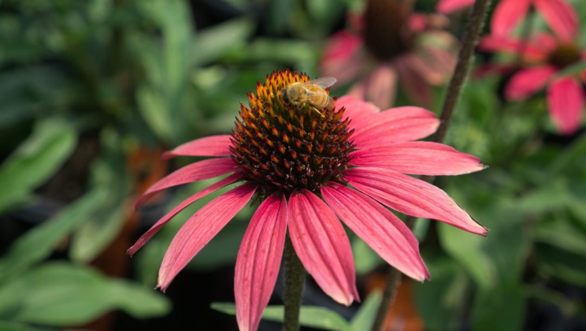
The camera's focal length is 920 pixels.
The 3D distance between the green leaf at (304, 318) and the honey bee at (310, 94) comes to 6.3 centimetres.
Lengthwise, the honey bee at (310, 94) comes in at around 1.3 centimetres.
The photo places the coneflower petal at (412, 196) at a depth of 23.4 centimetres.
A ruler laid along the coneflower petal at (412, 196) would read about 3.9 centimetres.
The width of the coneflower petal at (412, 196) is 0.9 centimetres.
